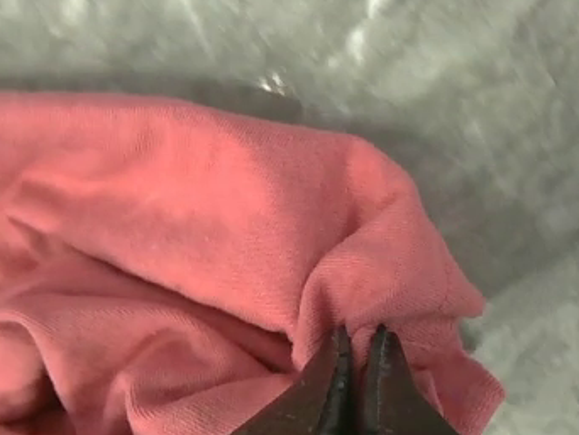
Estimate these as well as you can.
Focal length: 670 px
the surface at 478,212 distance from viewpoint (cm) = 16.8
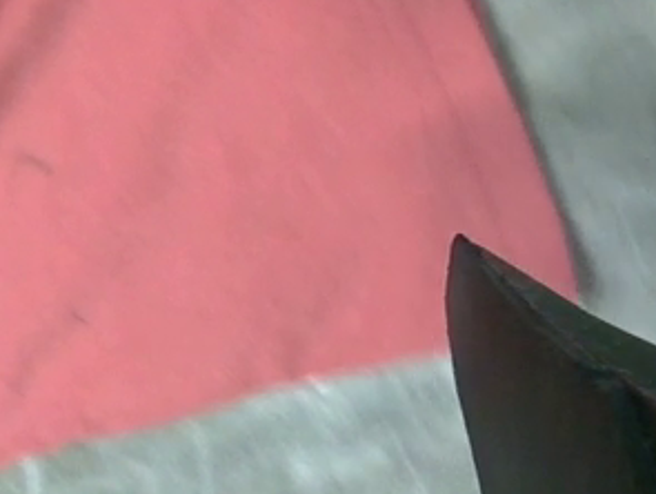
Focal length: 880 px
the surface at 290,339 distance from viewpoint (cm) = 25.2
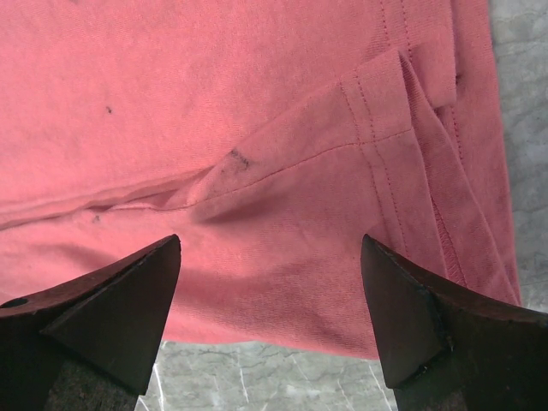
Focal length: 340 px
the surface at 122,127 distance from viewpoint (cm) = 17.8
